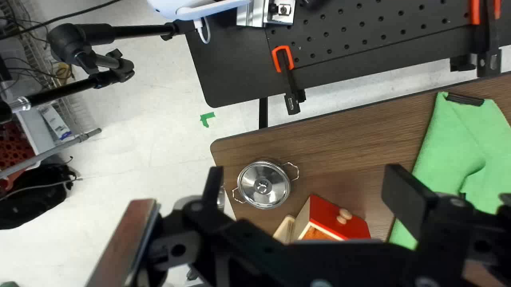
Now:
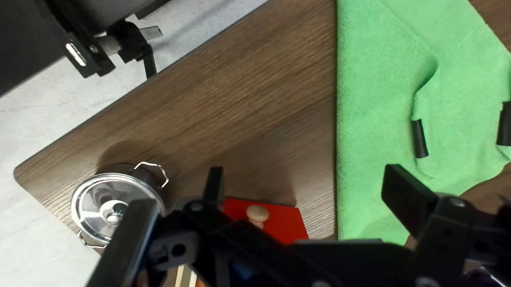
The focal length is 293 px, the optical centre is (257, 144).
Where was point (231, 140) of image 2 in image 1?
[341, 166]
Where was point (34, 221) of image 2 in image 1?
[130, 169]
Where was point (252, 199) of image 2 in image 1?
[340, 207]
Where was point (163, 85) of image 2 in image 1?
[315, 125]
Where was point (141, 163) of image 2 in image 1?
[283, 162]
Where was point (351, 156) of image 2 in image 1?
hidden
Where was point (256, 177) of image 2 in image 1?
[346, 193]
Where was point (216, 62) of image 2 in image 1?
[350, 122]
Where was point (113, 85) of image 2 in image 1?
hidden
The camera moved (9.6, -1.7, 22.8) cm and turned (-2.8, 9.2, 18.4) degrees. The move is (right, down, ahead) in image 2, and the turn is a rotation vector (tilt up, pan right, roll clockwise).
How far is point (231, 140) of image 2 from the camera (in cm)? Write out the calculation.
Match in image 1: (341, 166)
Lens distortion: small
Without the rotation = (341, 166) rotated by (2.8, -9.2, -18.4) degrees = (293, 132)
Shift in x = 293 - 231 = 62 px
Pixels from centre = 293 - 257 = 36 px
Depth = (focal length · move right - pixels from centre · move ahead) / shift = (293 · 9.6 - 36 · 22.8) / 62 = (2812.8 - 820.8) / 62 = 1992 / 62 = 32.1 cm
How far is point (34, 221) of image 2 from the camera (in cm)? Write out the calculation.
Match in image 1: (130, 169)
Lens distortion: small
Without the rotation = (130, 169) rotated by (2.8, -9.2, -18.4) degrees = (85, 206)
Shift in x = 85 - 34 = 51 px
Pixels from centre = 85 - 257 = -172 px
Depth = (focal length · move right - pixels from centre · move ahead) / shift = (293 · 9.6 - (-172) · 22.8) / 51 = (2812.8 - (-3921.6)) / 51 = 6734.4 / 51 = 132.0 cm
